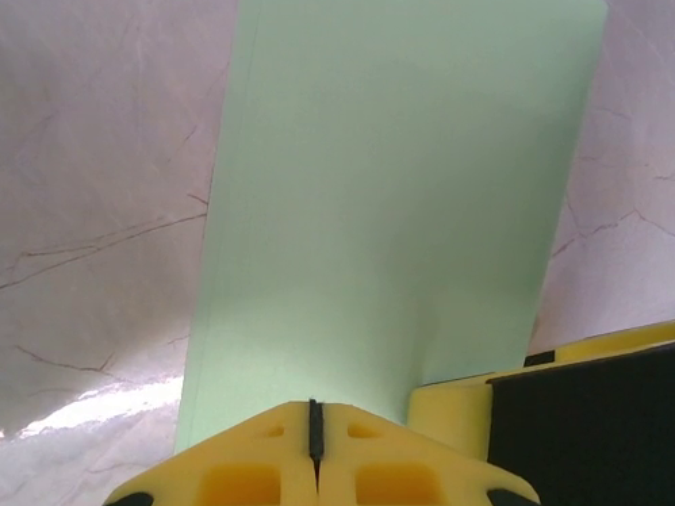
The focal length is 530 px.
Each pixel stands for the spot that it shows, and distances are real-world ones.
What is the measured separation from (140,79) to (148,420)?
7.0cm

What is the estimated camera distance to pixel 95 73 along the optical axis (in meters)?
0.09

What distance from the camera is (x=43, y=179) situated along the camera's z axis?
90mm

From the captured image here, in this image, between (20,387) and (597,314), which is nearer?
(20,387)

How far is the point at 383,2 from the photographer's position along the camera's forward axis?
0.12 m

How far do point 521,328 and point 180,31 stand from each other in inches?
5.57

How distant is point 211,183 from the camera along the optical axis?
0.354ft

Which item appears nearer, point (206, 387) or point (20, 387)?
point (20, 387)

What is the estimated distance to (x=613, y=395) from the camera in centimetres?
8.9

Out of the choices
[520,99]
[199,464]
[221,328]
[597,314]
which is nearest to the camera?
[199,464]

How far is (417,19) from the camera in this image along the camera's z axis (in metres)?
0.13

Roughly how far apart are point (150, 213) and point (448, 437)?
7.4cm

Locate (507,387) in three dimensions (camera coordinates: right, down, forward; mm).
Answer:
(31, 24, 98)

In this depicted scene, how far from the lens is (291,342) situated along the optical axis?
0.13 m

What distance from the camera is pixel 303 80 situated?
0.11 m

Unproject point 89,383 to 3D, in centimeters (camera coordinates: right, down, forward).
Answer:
(-4.9, 2.6, 10.3)

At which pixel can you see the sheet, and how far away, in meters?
[402, 177], 0.137 meters

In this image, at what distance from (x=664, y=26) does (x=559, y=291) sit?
0.10 metres
